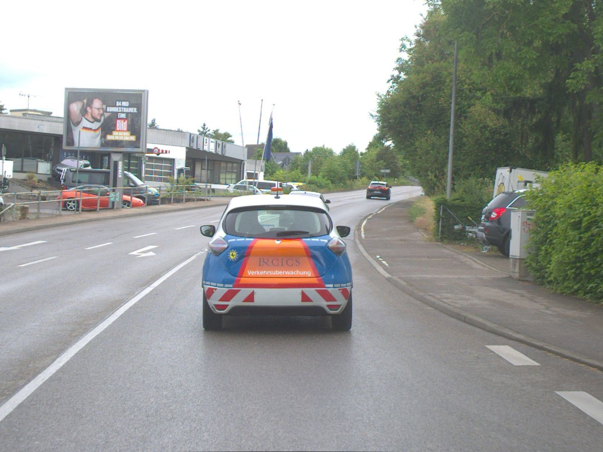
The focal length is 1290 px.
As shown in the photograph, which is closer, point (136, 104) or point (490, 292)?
point (490, 292)

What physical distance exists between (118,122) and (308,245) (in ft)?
149

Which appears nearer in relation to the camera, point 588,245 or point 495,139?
point 588,245

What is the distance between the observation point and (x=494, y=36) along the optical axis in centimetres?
3960

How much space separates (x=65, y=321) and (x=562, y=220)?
29.9 feet

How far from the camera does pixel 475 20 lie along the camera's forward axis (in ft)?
128

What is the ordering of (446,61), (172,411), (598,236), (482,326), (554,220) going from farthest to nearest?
(446,61) → (554,220) → (598,236) → (482,326) → (172,411)

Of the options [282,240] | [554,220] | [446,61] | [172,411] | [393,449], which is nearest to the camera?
[393,449]

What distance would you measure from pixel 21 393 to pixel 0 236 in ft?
78.3

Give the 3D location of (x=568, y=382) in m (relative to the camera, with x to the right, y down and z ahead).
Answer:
(2.23, 1.30, 10.83)

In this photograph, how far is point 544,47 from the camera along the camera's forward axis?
37.4 m

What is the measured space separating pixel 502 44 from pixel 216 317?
2568cm

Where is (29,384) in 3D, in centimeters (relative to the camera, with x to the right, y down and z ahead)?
(-225, 130, 1064)

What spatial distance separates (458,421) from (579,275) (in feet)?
37.0

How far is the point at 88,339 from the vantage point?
1361 cm

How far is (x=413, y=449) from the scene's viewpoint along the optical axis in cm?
797

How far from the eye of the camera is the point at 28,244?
31104 millimetres

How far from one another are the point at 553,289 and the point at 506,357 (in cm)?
834

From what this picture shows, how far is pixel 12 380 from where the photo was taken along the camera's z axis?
1094cm

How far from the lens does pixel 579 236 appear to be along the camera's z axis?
64.1 ft

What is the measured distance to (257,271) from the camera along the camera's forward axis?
13.7 meters

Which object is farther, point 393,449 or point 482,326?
point 482,326

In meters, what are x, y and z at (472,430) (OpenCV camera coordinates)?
(1.14, 1.35, 8.63)
